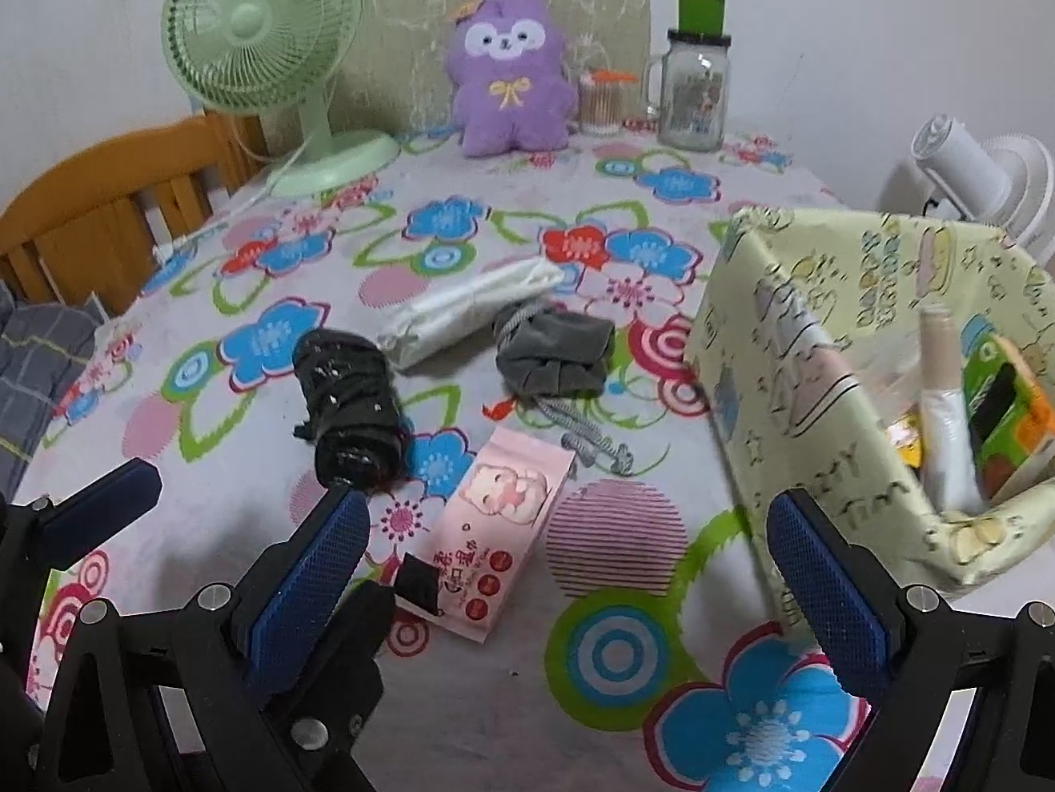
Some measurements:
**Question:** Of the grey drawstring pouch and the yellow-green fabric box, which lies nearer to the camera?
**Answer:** The yellow-green fabric box is closest.

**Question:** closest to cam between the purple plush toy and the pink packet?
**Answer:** The closer one is the pink packet.

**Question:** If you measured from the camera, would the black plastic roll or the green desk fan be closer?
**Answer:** It's the black plastic roll.

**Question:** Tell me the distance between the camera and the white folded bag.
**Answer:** Around 8.9 in.

